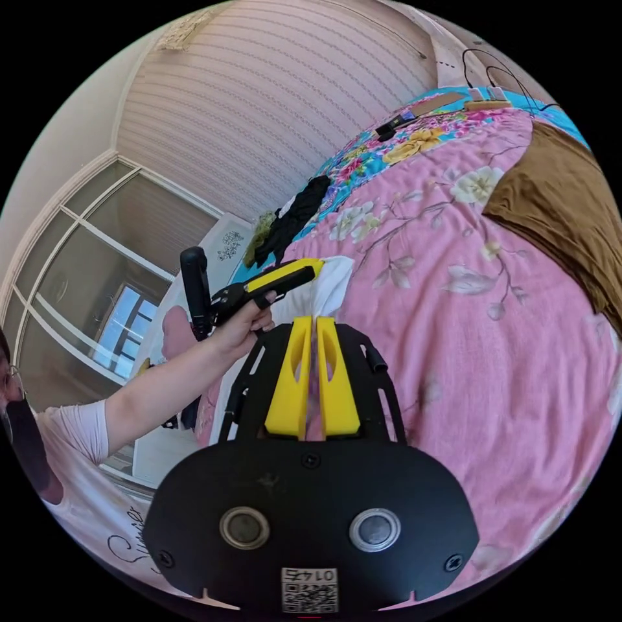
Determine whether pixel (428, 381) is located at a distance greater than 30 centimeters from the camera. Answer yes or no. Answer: no
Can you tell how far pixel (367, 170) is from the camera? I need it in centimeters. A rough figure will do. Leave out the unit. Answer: 45
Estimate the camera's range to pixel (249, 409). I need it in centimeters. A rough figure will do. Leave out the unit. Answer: 6
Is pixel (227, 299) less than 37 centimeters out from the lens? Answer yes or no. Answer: yes
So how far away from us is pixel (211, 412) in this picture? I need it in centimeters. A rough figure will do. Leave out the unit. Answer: 55
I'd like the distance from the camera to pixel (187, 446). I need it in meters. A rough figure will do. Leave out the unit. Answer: 1.04
